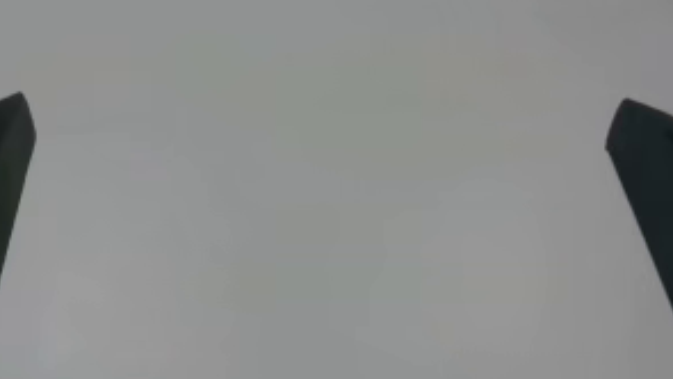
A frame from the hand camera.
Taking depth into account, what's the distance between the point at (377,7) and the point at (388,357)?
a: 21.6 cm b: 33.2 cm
a
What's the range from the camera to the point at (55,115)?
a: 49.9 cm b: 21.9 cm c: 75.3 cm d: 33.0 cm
d
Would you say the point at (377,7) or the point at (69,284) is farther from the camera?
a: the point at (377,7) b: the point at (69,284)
a
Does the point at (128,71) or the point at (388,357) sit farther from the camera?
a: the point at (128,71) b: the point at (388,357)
a
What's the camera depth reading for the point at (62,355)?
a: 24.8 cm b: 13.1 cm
a
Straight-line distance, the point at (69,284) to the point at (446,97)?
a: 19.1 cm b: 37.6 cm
a
